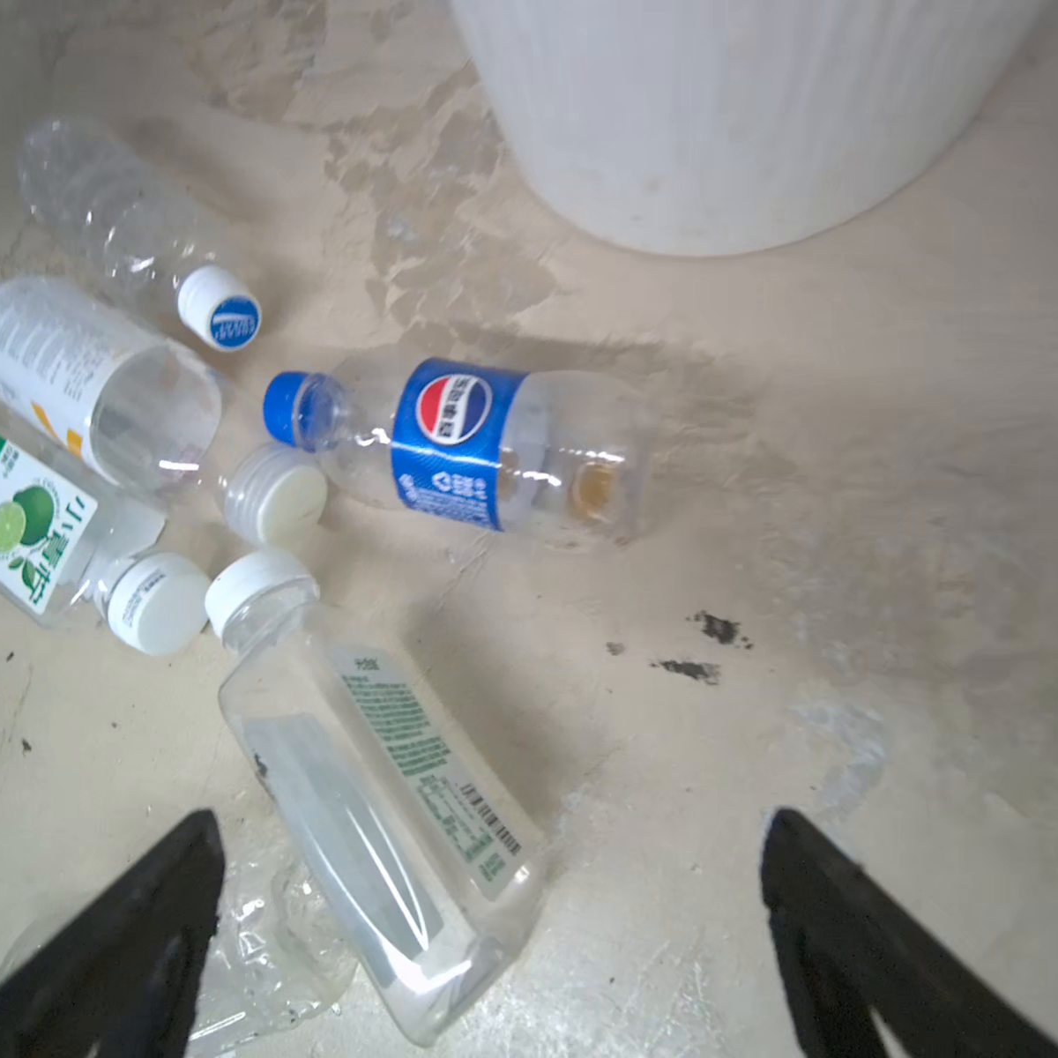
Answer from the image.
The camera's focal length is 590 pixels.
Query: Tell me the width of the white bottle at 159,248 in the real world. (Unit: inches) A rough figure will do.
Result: approximately 2 inches
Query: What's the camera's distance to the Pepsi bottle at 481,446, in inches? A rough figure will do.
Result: approximately 8 inches
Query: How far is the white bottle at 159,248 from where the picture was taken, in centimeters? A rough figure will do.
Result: approximately 28 centimeters
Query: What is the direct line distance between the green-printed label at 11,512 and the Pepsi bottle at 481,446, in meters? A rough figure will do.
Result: approximately 0.24 meters
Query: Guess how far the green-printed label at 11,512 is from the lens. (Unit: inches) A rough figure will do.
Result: approximately 11 inches
